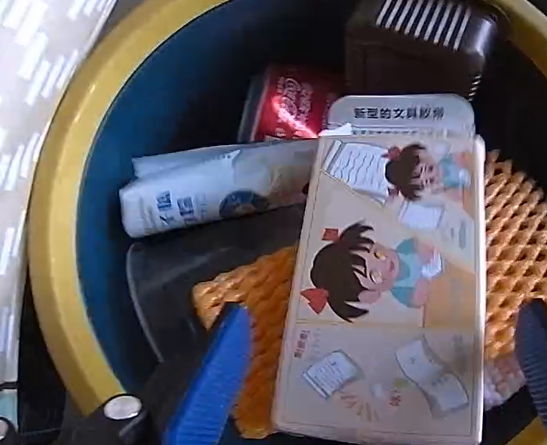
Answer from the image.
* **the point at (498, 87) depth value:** 7 inches
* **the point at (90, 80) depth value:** 7 inches
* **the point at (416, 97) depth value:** 7 inches
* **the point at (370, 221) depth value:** 6 inches
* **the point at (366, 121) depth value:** 7 inches
